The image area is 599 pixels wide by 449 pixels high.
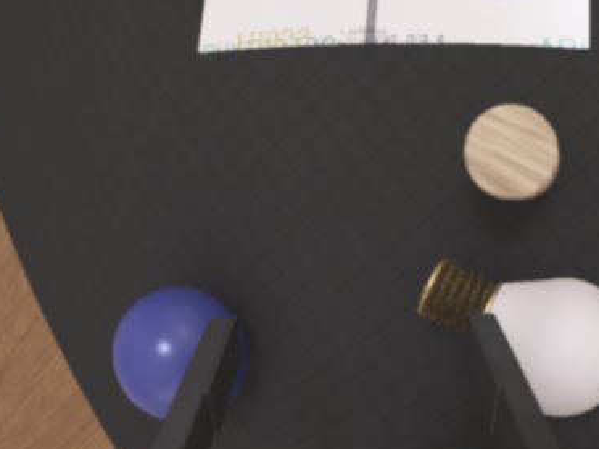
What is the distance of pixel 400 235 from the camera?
0.779ft

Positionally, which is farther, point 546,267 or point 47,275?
point 47,275

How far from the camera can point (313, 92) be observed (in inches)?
10.08

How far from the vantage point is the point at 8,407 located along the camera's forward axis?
167.3cm

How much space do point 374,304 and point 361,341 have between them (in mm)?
20

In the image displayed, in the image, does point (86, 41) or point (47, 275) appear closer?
point (86, 41)

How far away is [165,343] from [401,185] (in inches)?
5.13

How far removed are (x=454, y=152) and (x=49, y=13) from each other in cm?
34.3

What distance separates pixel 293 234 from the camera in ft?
0.869

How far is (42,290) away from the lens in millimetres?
382

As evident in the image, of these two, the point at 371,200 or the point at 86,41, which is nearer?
the point at 371,200

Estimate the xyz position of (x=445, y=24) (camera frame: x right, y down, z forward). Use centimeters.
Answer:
(6.6, -9.2, 22.1)

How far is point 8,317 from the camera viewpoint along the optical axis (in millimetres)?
1604

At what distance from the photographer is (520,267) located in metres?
0.211

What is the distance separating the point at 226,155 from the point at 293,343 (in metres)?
0.108

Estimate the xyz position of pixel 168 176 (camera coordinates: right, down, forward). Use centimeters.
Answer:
(-7.9, -2.9, 30.6)

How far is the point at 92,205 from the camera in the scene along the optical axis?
0.343 m
